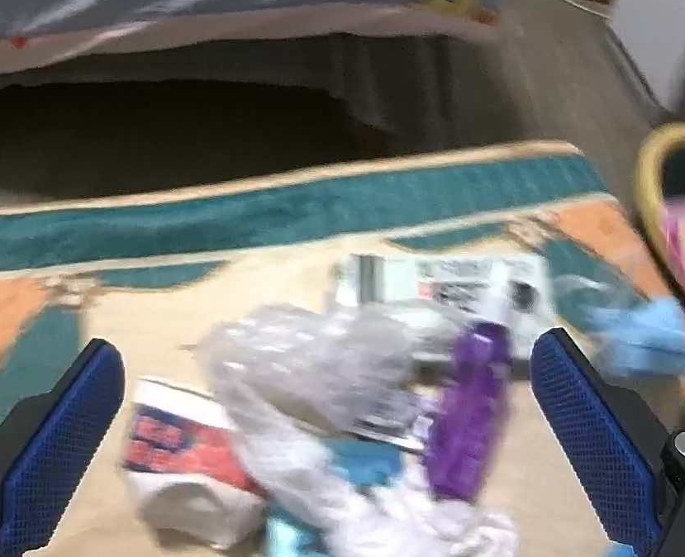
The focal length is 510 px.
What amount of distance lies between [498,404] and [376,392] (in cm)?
6.5

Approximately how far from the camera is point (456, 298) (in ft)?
0.97

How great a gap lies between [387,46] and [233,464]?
450 mm

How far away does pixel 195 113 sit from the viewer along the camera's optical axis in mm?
773

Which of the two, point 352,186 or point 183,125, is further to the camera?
point 183,125

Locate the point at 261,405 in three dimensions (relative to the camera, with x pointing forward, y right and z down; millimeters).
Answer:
(216, -35, 56)

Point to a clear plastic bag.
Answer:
(311,363)

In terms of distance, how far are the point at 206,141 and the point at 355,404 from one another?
60.3 centimetres

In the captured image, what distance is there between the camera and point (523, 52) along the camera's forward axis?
96.6 cm

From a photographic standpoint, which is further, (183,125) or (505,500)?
(183,125)

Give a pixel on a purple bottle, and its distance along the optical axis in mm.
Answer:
(473,404), 237 mm

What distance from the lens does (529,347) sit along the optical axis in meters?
0.28

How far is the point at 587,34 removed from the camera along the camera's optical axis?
1063 mm

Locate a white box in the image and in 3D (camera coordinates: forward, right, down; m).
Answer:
(444,282), at (0.302, 0.061, 0.003)

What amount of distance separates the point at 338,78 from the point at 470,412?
42.3cm

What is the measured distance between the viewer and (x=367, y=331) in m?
0.25

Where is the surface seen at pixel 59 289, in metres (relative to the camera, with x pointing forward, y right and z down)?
(0.304, -0.188, 0.013)

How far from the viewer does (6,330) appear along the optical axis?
0.28 metres

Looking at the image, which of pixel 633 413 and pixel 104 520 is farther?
pixel 104 520

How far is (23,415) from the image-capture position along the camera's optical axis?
0.08 metres
